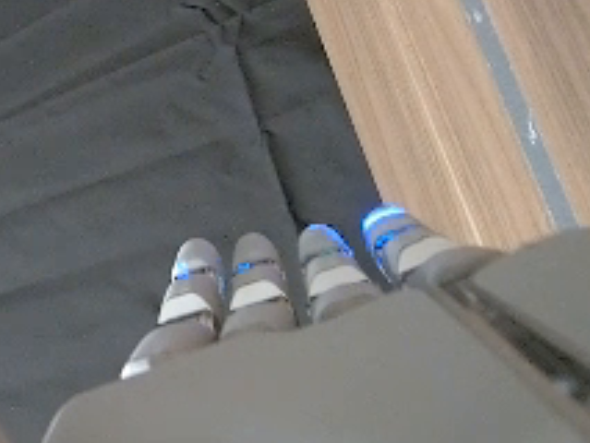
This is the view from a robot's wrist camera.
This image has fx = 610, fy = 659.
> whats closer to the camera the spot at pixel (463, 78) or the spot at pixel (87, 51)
That's the spot at pixel (463, 78).
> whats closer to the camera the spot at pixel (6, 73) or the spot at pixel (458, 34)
That's the spot at pixel (458, 34).
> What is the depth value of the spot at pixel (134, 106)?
Looks like 65.9 cm.
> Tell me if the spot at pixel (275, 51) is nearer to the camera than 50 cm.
No
